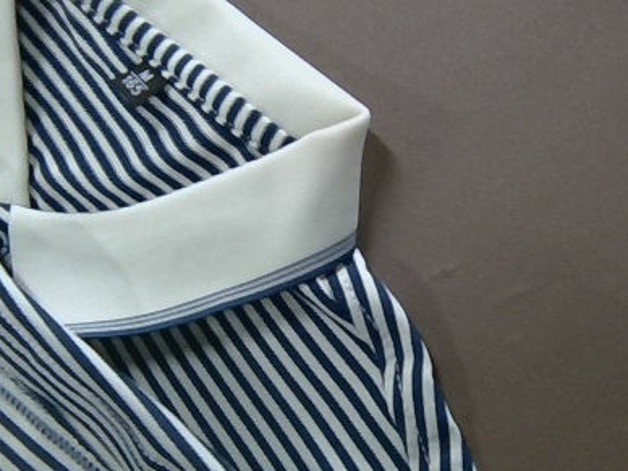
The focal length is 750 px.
(1) Give me the range from the camera to the surface at (x=220, y=152). (in mm) A rough figure will do. Return JSON.
Solution: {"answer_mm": 236}
(2) Estimate, in the real 3D scene, the distance from the surface at (x=60, y=356) to the surface at (x=313, y=162). (in mm) A rough figure will do. Return JSON.
Solution: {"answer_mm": 95}
(3) What is the distance between the camera and the surface at (x=313, y=162) (mm)? A rough figure will do. Return JSON.
Solution: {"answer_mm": 217}
(4) I'm wondering how far the surface at (x=101, y=209) is from the surface at (x=110, y=287). (in mm) A rough figure will do. Return JSON.
Solution: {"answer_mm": 29}
(5) How far is it from the surface at (x=220, y=152) over to the surface at (x=25, y=293) (mm)? A rough figure will do. Return JSON.
Solution: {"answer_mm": 73}
(6) the depth at the surface at (x=110, y=287) (mm)? A rough figure will do. Return JSON.
Solution: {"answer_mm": 243}
(7) Given 400 mm, is the surface at (x=101, y=209) nearer the camera than that? Return JSON.
Solution: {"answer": true}
(8) camera to the surface at (x=60, y=356) distance pls
(in mm) A rough figure will do. Return JSON.
Solution: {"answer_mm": 226}
